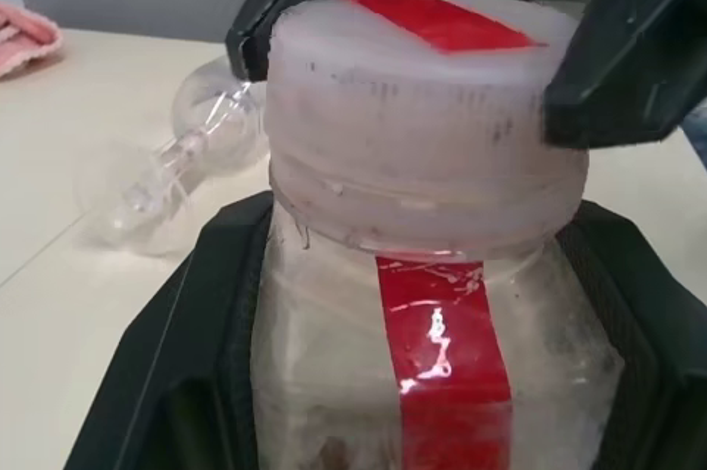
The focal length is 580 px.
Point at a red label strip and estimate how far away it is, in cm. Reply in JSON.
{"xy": [450, 373], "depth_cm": 5.8}
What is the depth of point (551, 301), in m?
0.07
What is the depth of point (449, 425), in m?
0.06
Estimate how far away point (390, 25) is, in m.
0.07
